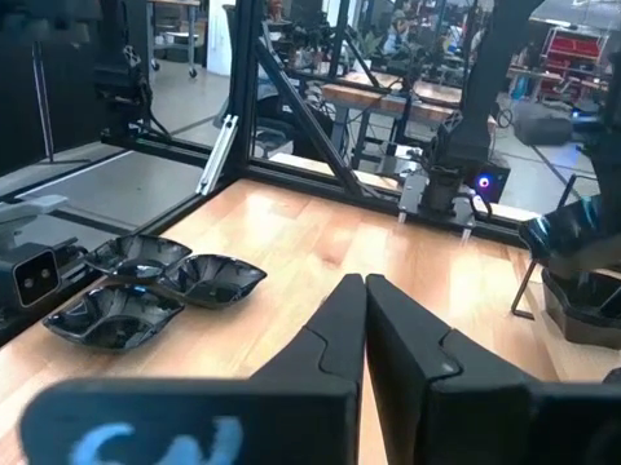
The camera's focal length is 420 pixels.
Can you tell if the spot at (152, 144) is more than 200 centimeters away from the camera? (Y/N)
N

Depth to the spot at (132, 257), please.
43.0 centimeters

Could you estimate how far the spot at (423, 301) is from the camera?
45.2 centimeters

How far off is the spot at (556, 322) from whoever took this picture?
38.4 centimeters

